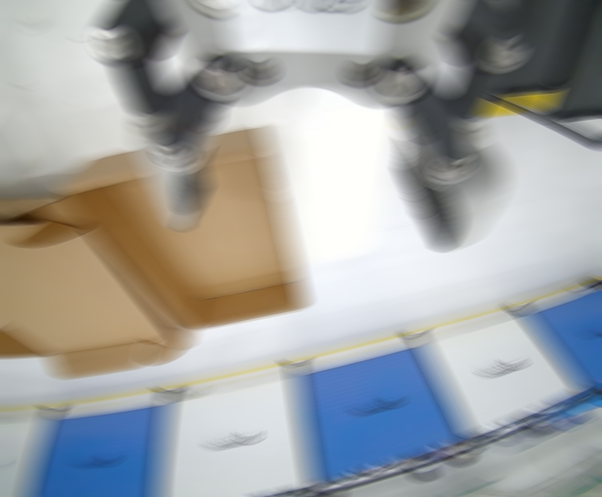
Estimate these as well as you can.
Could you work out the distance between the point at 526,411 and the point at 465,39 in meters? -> 3.36 m.
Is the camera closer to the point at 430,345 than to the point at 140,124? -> Nope.
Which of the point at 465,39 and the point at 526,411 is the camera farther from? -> The point at 526,411.
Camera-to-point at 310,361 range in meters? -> 2.87 m.
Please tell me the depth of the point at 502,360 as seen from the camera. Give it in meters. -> 2.38 m.
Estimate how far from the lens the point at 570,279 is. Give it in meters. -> 2.37 m.
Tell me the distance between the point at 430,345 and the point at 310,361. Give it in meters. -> 1.41 m.
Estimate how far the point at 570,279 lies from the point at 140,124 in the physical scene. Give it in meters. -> 3.85 m.
